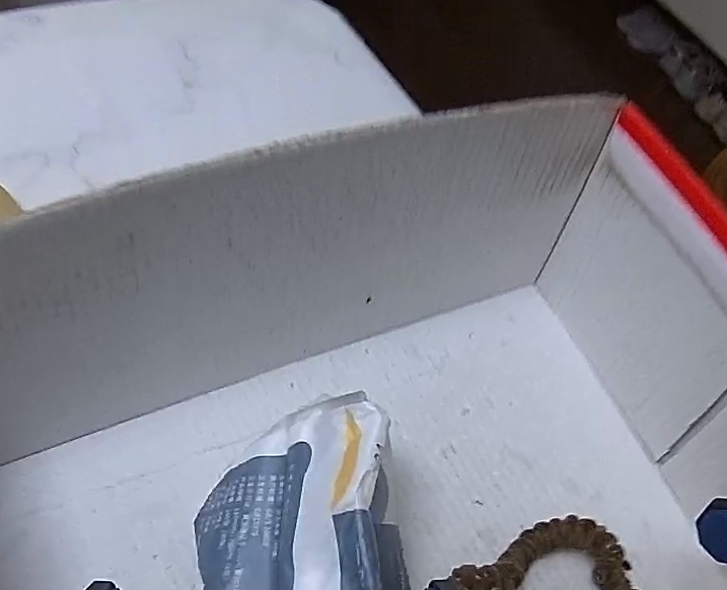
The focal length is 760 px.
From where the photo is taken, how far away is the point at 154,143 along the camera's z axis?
14.54 inches

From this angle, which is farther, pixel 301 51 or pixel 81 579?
pixel 301 51

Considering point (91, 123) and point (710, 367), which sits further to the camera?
point (91, 123)

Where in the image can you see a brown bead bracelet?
(566, 568)

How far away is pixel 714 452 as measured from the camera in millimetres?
268

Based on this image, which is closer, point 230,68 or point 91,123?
point 91,123

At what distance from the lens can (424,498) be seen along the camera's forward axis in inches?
10.71

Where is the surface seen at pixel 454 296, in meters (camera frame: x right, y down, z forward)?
(0.039, 0.000, 0.322)

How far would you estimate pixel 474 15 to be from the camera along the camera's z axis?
80.81 inches

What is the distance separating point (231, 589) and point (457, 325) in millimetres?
159

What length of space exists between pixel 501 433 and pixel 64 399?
167 millimetres

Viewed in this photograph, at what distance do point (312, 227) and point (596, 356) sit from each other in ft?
0.49

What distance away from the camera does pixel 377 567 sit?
18.8cm

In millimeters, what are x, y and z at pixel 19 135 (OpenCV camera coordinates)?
(-174, -88, 360)

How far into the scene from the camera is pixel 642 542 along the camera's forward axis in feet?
0.91

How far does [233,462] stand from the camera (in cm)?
24.1

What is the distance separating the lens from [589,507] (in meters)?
0.28

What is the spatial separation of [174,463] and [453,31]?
1906 millimetres
